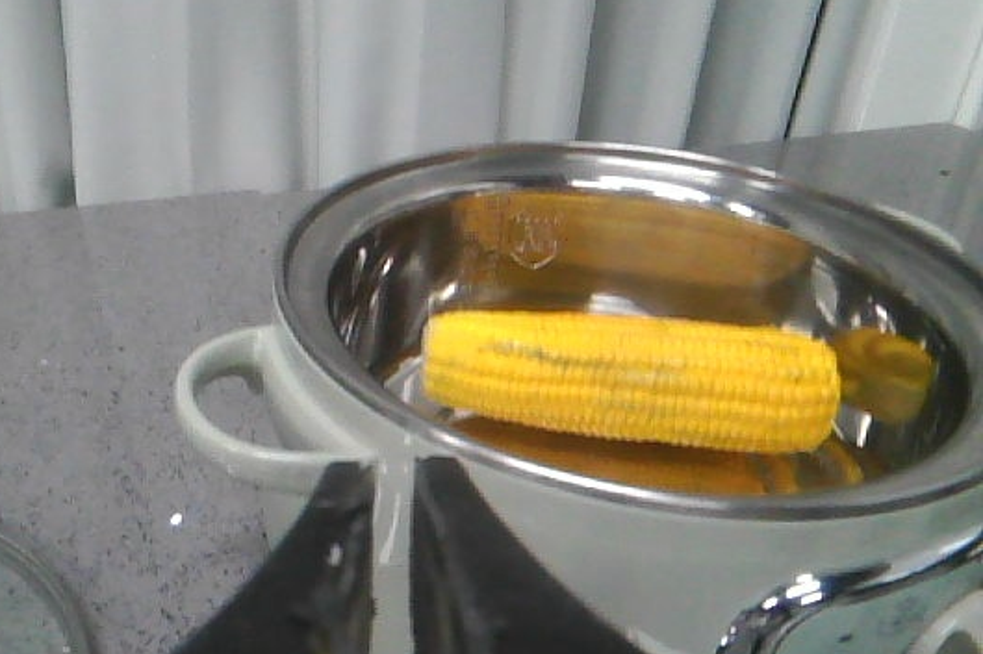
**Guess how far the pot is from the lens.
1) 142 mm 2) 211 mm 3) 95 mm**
2)

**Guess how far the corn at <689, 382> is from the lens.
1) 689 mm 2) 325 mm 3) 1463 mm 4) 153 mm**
2)

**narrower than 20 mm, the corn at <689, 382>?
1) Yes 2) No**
2)

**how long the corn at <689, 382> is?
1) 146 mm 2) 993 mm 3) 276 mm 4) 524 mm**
1)

